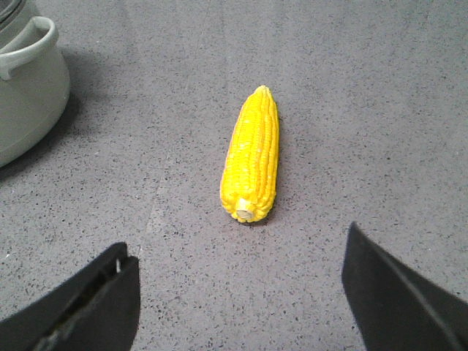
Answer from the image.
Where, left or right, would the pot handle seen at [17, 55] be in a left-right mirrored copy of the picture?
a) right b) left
a
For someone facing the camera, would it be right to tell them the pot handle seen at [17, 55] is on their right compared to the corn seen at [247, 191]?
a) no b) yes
b
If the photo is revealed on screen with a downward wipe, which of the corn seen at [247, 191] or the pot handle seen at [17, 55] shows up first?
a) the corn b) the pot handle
b
